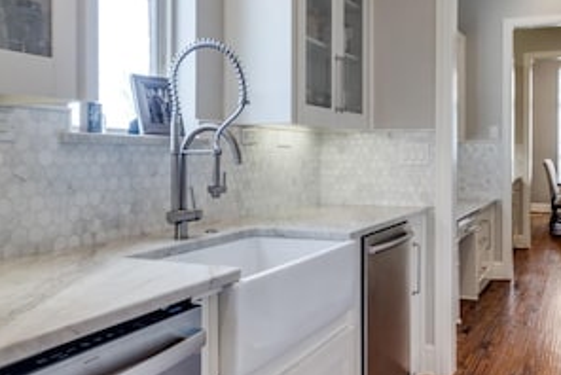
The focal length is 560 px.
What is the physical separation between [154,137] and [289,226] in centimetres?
57

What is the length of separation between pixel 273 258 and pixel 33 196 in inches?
32.9

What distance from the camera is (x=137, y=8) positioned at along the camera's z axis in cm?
213

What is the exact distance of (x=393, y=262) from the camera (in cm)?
236

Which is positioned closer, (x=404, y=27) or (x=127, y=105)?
(x=127, y=105)

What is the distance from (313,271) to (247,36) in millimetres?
1125

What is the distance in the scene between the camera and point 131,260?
1485 millimetres

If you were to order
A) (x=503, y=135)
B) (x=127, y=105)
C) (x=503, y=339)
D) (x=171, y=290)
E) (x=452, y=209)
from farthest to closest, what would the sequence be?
(x=503, y=135) > (x=503, y=339) > (x=452, y=209) > (x=127, y=105) > (x=171, y=290)

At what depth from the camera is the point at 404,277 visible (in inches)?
99.0

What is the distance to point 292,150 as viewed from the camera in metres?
2.80

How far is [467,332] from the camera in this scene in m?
3.55

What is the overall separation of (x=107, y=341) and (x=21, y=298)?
21 centimetres

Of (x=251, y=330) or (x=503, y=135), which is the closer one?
(x=251, y=330)

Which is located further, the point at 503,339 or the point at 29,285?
the point at 503,339

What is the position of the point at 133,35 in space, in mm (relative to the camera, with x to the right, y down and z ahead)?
(-520, -560, 2111)

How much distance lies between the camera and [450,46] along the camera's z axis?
2.73 meters

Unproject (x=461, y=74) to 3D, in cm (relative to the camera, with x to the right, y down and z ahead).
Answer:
(170, -106, 501)

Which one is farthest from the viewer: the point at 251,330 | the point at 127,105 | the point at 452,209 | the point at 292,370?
the point at 452,209

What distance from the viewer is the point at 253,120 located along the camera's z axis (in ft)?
7.54

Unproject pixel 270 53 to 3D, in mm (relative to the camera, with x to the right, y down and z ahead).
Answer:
(-32, -539, 2252)

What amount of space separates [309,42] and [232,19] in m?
0.34

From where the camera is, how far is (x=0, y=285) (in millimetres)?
1256

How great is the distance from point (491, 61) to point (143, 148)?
3.95 metres
